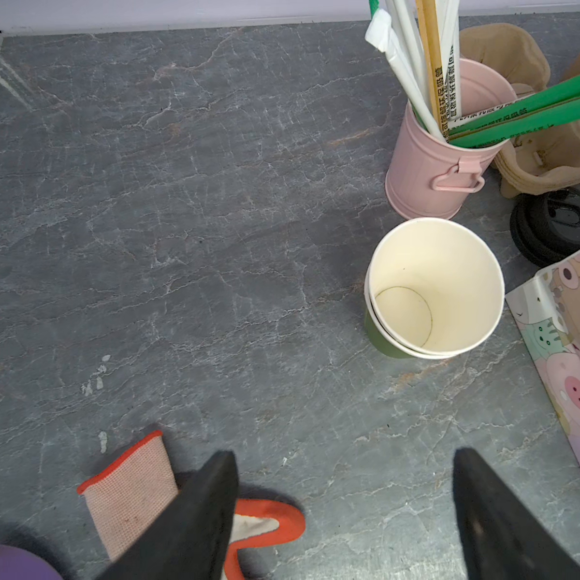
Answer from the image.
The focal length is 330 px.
> Someone directly behind the camera, looking where it looks, wants to face the paper cup at (434, 279). Should they turn right or left?
Options: left | right
right
> Is the horizontal gap from the paper cup at (434, 279) to the left edge bigger than half the image width?
Options: no | yes
yes
